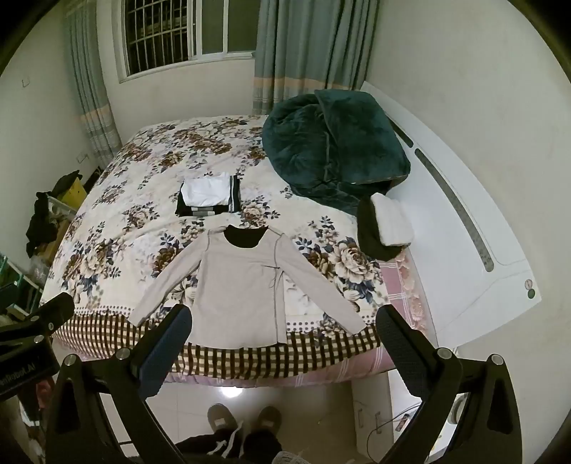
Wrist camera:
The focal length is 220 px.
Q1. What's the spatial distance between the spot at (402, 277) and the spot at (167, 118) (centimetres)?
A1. 213.5

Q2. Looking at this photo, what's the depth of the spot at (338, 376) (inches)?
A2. 23.0

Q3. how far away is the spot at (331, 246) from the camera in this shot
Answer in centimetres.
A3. 84.5

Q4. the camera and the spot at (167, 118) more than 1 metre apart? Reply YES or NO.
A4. YES

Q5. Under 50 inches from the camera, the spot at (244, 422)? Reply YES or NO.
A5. YES

